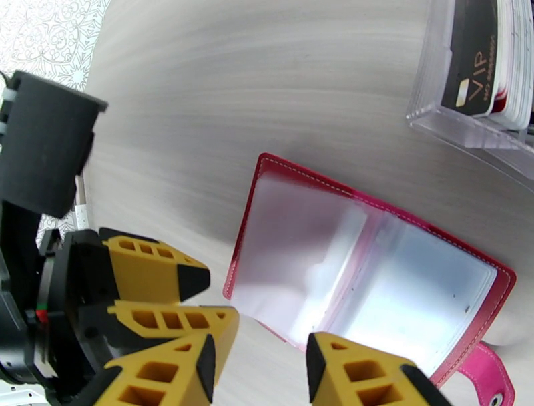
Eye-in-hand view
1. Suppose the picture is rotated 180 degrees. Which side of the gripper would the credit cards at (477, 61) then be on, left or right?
left
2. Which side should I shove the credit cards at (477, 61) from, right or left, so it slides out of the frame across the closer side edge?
left
